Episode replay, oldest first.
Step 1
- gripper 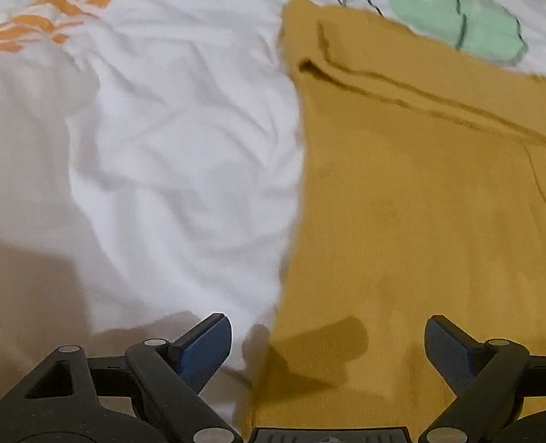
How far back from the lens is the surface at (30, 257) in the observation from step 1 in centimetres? around 16.1 cm
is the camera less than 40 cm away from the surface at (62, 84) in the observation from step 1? yes
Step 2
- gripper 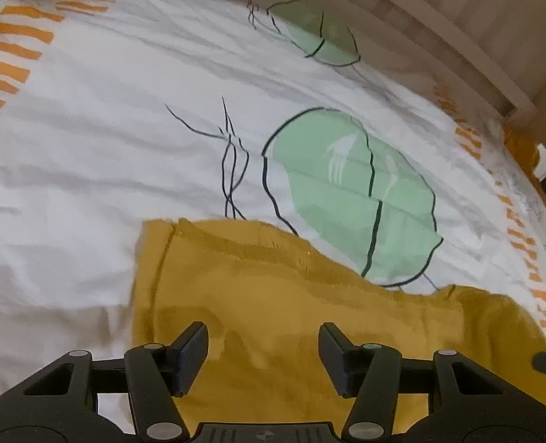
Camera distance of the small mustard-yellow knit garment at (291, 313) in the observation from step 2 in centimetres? around 23.2 cm
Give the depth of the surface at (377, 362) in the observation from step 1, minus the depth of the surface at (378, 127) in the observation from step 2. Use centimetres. -33.4 cm
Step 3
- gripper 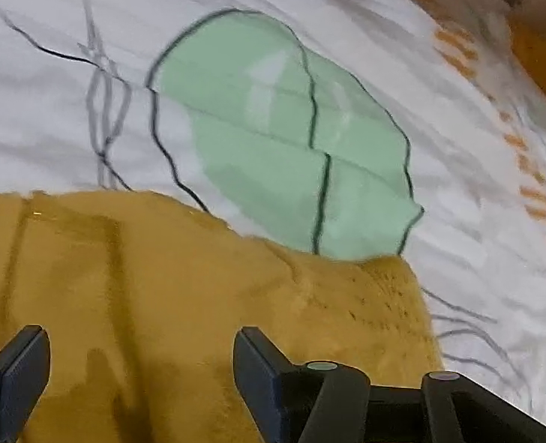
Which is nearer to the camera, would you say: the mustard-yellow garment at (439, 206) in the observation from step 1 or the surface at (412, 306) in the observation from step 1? the surface at (412, 306) in the observation from step 1
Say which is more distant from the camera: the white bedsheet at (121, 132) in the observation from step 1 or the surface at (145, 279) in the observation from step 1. the white bedsheet at (121, 132) in the observation from step 1
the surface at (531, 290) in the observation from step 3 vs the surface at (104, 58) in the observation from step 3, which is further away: the surface at (531, 290) in the observation from step 3
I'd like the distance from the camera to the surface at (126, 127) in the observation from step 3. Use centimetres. around 32.1 cm
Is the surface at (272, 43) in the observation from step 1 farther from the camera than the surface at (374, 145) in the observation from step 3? no
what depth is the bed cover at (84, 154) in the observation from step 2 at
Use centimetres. around 23.9 cm
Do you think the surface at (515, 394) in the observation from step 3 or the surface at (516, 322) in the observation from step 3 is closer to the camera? the surface at (515, 394) in the observation from step 3
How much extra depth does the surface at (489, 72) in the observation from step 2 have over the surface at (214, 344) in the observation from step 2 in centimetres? around 73.6 cm
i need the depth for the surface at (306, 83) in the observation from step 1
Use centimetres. around 27.8 cm
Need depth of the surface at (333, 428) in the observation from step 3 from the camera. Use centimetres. around 8.3 cm
